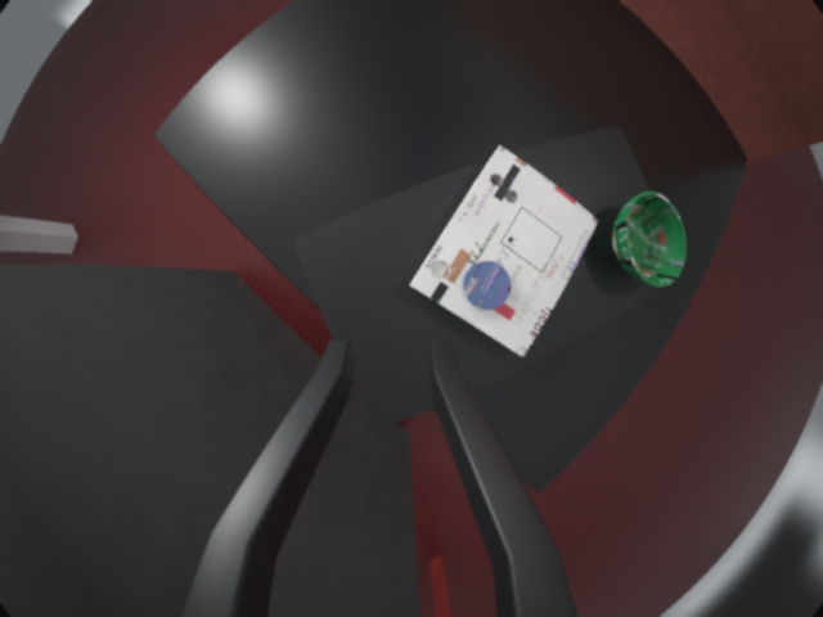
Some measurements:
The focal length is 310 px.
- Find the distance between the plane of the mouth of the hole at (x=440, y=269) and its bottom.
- 6 mm
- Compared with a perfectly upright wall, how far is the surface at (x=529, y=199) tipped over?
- 90 degrees
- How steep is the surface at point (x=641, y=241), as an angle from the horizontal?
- 1 degree
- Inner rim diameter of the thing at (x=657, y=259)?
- 122 mm
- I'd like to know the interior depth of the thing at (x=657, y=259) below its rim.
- 60 mm
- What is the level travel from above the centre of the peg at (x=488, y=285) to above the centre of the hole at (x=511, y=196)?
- 109 mm
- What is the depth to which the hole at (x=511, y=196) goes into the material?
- 20 mm
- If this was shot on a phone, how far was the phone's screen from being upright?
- 85 degrees
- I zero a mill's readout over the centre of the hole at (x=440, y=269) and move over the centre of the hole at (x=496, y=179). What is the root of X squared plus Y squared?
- 126 mm
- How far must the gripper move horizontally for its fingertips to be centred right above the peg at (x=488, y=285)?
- 102 mm
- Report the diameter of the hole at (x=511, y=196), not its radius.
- 17 mm
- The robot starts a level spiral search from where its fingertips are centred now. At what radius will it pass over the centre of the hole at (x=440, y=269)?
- 63 mm
